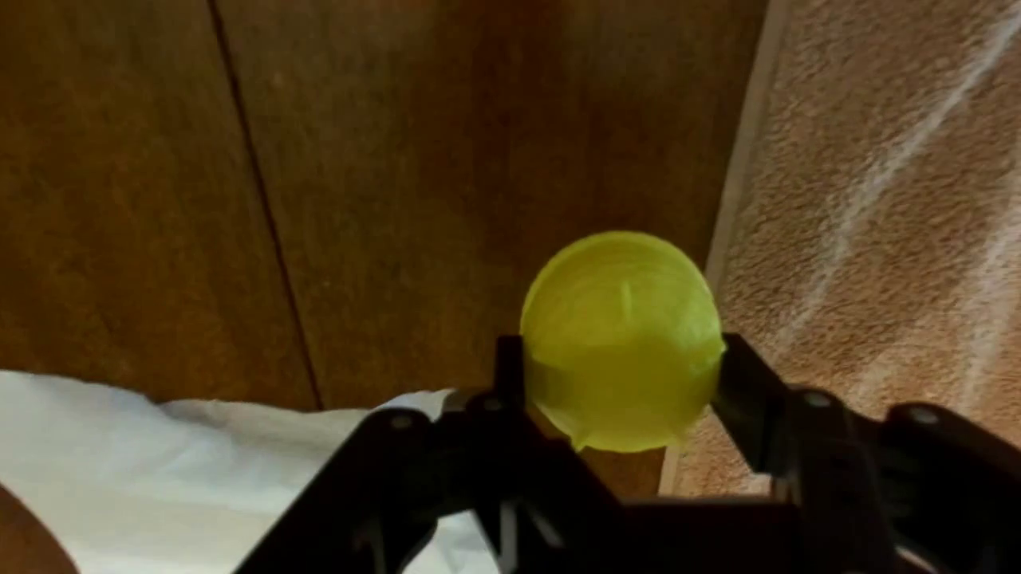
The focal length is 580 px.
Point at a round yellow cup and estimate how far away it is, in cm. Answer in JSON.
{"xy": [622, 336], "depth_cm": 14.1}
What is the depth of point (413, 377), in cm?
22.4
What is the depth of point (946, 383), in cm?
23.9
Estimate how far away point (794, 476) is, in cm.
9.6
